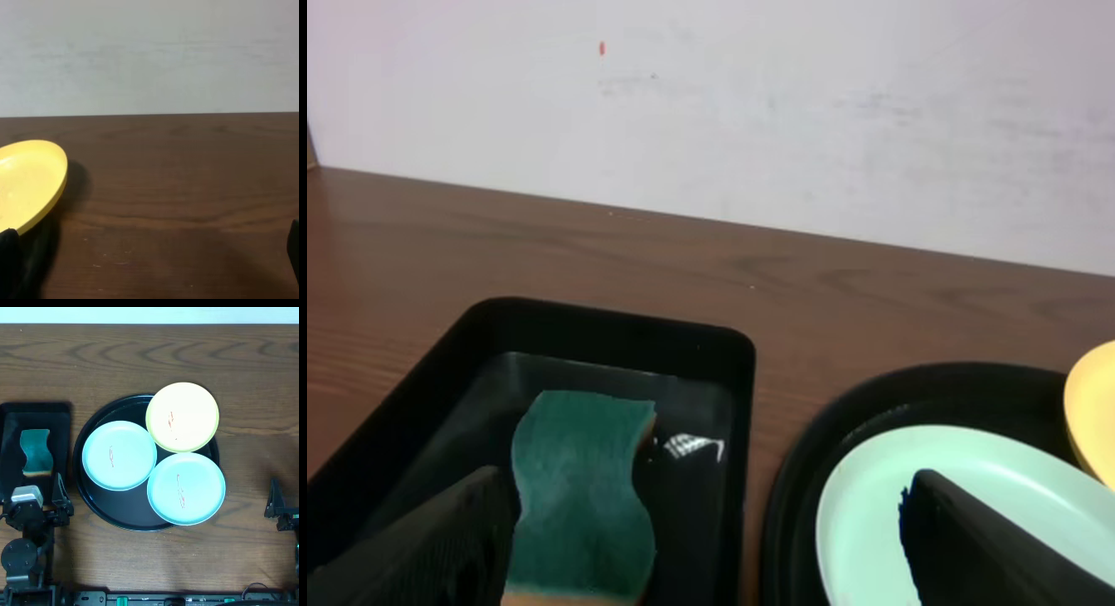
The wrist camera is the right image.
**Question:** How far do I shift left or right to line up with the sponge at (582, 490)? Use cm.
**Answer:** Left by 5.9 centimetres.

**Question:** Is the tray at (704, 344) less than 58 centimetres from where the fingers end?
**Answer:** Yes.

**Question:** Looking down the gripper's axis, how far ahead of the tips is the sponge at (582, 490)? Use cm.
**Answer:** 11.9 centimetres.

